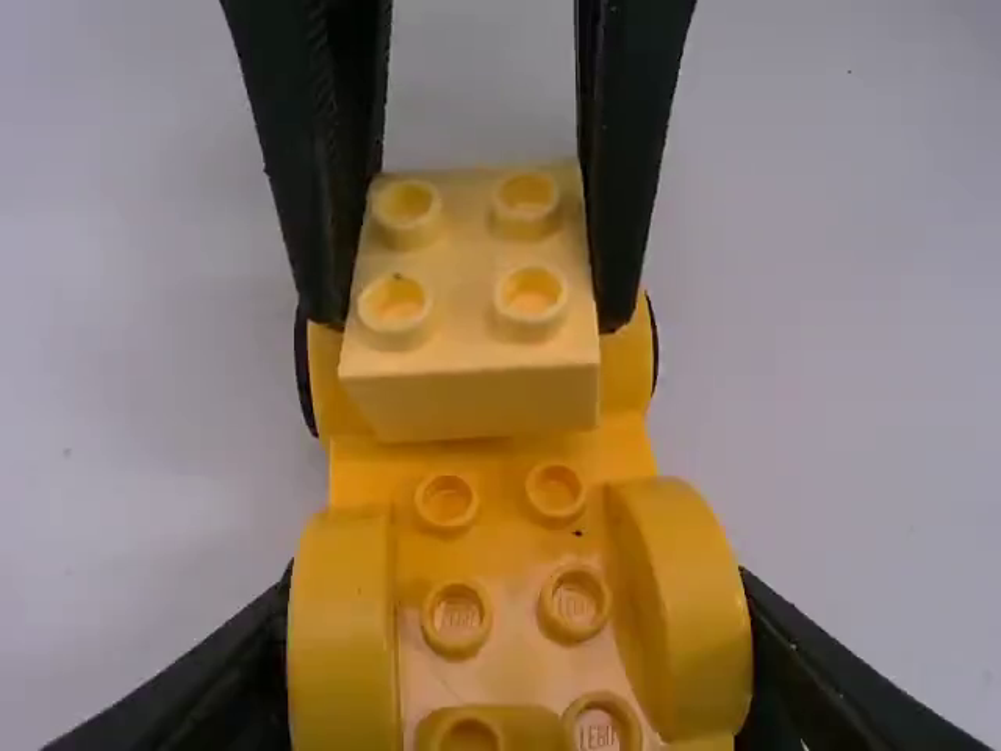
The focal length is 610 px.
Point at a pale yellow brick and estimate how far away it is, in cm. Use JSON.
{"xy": [470, 352], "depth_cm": 7.7}
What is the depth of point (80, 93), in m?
0.16
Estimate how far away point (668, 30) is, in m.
0.07
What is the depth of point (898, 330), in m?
0.14
